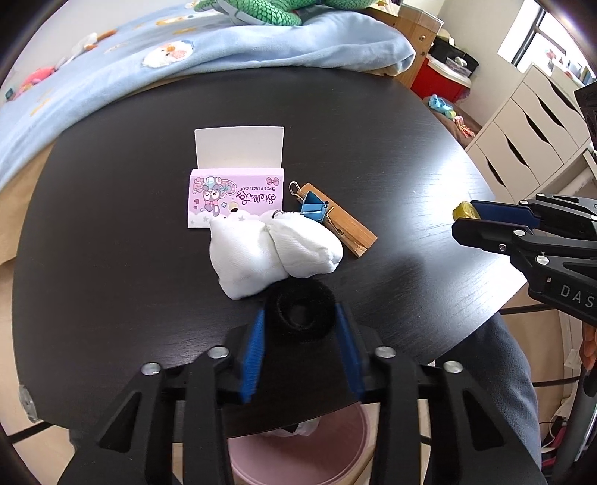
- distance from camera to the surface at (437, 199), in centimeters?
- 19 centimeters
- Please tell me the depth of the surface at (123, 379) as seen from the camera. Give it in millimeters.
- 95 millimeters
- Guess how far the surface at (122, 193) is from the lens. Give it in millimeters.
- 144 millimeters
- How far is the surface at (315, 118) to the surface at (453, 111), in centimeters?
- 124 centimeters
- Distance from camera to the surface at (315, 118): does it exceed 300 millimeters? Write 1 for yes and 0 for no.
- 0
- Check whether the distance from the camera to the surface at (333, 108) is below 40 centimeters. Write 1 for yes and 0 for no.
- 1
